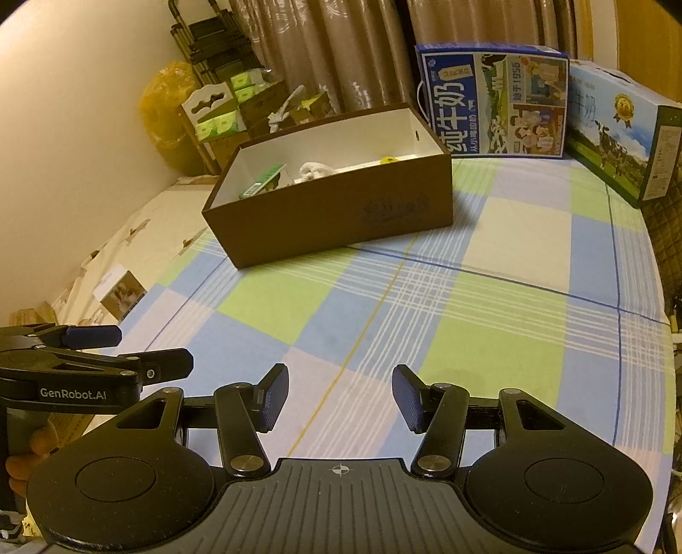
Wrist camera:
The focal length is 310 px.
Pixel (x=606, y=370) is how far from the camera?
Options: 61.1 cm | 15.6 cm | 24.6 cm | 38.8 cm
24.6 cm
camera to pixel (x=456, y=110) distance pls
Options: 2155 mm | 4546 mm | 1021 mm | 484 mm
484 mm
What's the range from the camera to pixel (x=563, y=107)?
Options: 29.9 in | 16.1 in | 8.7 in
16.1 in
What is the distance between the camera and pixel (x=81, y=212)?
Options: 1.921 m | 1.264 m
1.264 m
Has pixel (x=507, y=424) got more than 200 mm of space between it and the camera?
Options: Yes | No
No
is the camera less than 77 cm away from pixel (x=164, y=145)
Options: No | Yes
No
